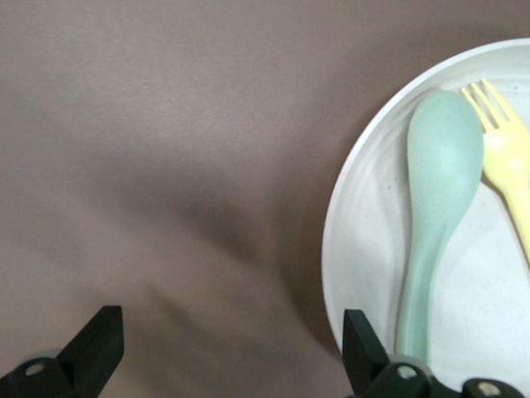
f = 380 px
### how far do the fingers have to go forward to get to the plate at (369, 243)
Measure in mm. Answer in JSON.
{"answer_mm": 34}

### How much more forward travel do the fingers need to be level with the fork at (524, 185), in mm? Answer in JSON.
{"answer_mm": 31}

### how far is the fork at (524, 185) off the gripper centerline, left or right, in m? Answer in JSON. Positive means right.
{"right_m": 0.147}

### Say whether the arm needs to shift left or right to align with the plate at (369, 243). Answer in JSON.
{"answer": "right"}

